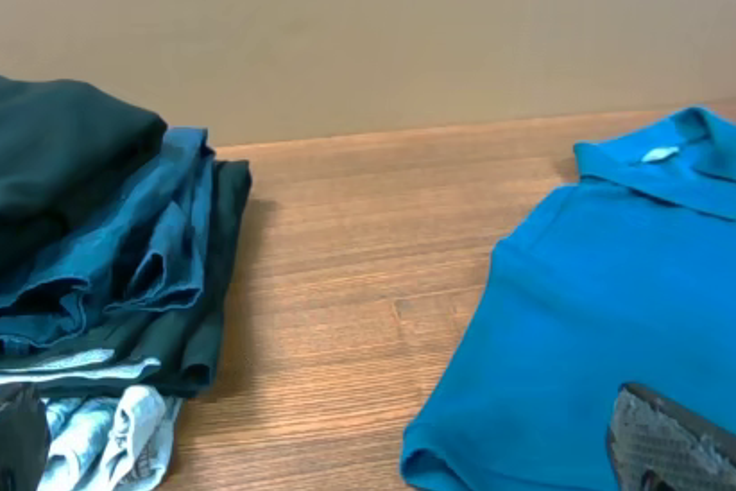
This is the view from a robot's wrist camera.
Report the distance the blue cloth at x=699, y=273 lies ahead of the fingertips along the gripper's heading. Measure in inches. 10.1 in
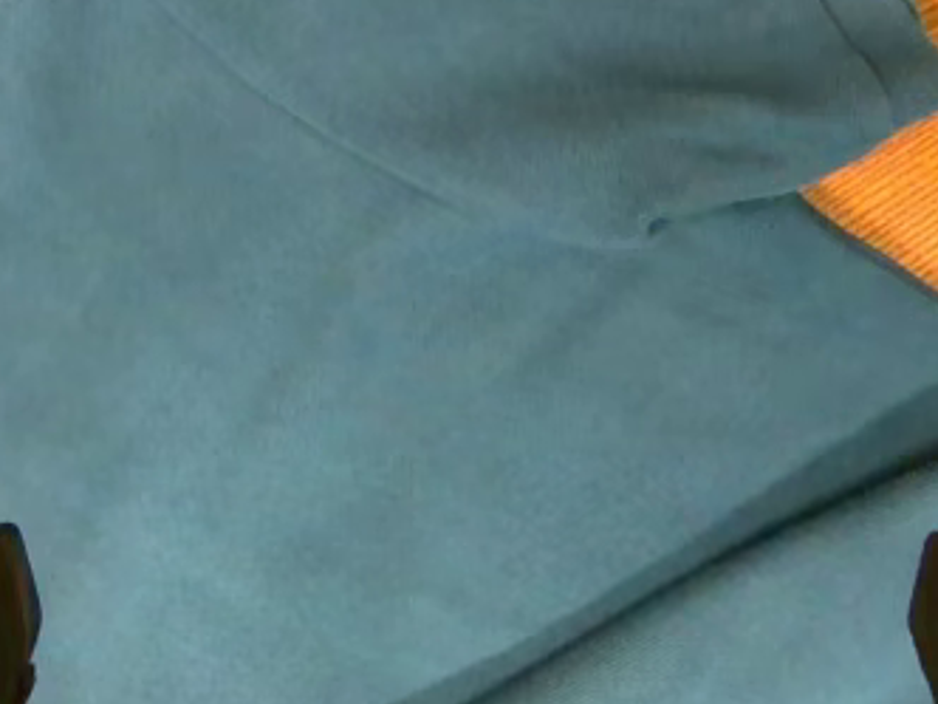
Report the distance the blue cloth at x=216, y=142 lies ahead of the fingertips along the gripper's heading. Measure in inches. 6.5 in
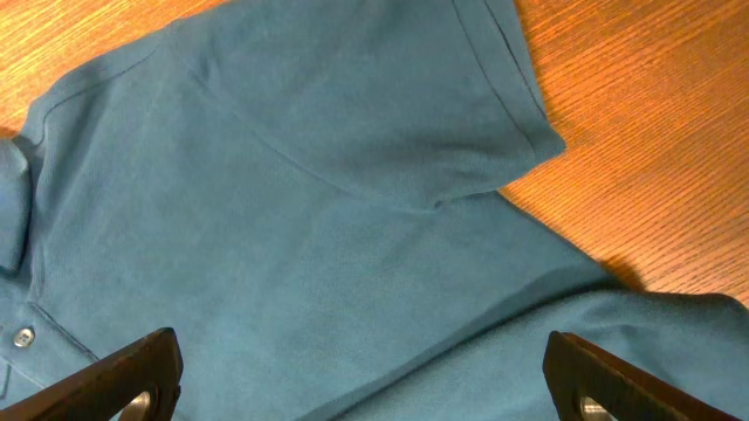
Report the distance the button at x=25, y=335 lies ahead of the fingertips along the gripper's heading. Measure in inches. 4.9 in
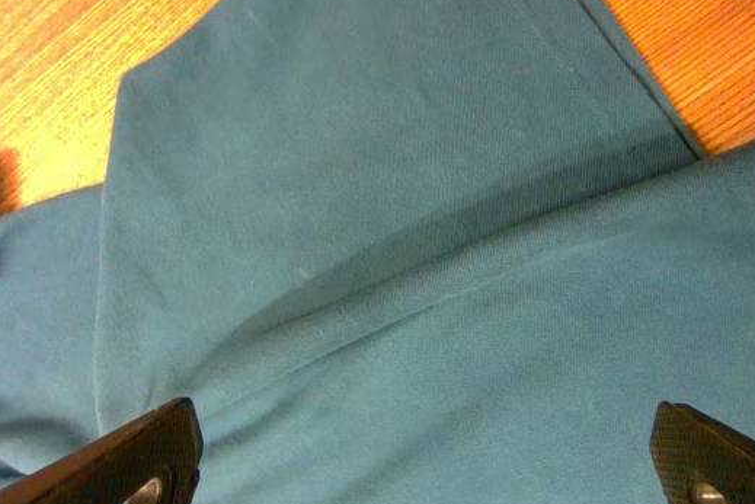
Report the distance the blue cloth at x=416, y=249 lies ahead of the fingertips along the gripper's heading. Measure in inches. 5.7 in
